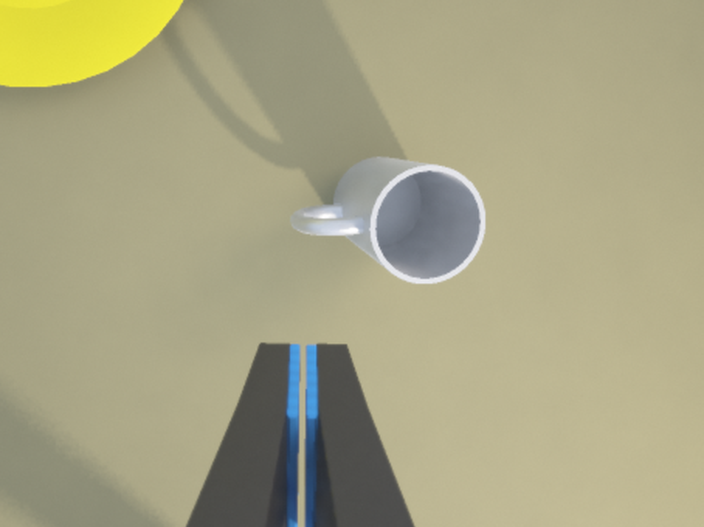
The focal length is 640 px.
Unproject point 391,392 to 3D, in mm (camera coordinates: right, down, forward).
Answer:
(29, 96, 480)

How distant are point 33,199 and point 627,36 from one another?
1.383 feet

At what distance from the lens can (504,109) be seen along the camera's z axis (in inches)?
17.88

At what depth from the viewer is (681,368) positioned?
0.531 meters

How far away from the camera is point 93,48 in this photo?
374mm

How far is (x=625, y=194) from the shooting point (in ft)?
1.602

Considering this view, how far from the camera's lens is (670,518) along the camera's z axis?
561mm

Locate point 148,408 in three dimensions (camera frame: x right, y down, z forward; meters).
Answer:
(-0.144, 0.102, 0.442)

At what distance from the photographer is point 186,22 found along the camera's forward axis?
396 millimetres

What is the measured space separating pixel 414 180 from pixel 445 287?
0.083 m

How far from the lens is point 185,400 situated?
0.446m

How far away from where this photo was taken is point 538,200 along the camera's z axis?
0.474 metres

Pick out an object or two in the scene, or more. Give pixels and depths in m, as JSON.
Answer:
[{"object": "mug", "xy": [410, 217], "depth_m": 0.451}]
